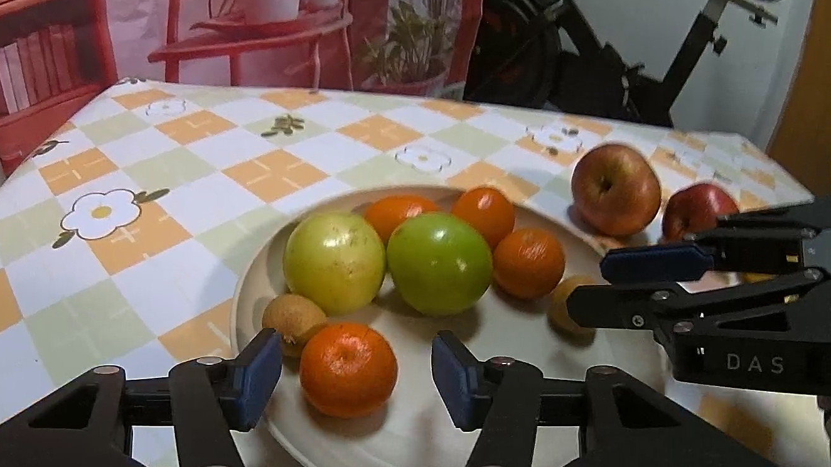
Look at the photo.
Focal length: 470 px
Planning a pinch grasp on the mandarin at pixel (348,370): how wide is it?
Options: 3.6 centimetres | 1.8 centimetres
3.6 centimetres
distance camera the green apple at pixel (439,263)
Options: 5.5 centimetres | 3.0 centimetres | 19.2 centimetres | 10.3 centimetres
19.2 centimetres
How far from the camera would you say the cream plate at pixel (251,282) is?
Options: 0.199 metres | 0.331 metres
0.199 metres
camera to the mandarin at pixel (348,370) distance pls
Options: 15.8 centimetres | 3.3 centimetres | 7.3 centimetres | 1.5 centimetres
15.8 centimetres
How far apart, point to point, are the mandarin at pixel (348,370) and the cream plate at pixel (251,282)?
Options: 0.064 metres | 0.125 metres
0.064 metres
